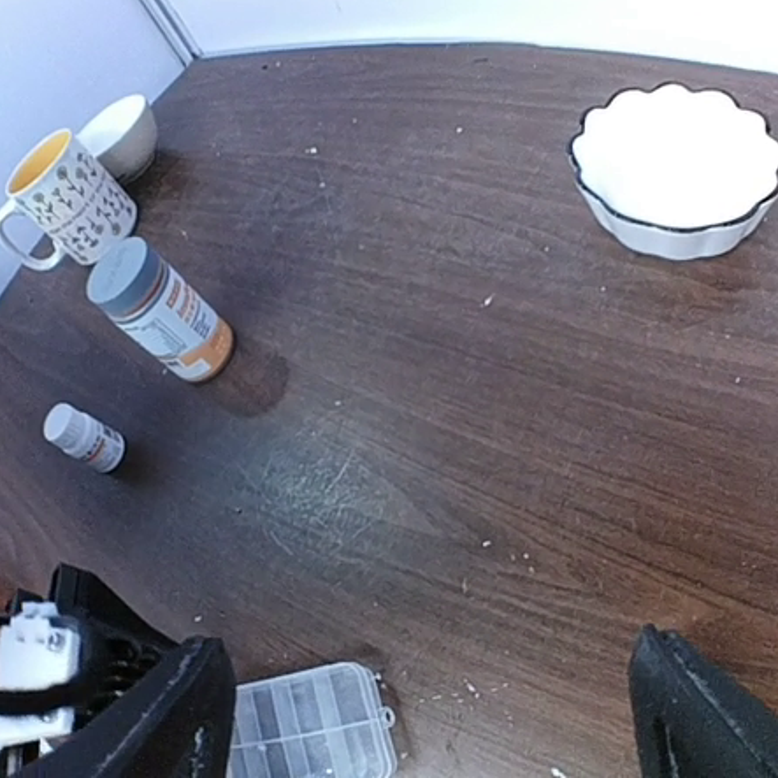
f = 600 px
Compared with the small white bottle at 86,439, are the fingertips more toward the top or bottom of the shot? bottom
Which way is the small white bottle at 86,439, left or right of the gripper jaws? left
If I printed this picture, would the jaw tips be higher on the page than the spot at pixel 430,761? yes
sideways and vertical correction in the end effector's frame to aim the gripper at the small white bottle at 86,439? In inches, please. left 9.4, down 4.7
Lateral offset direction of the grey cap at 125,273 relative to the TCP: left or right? left
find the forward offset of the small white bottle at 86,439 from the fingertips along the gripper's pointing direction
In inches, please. 10.0
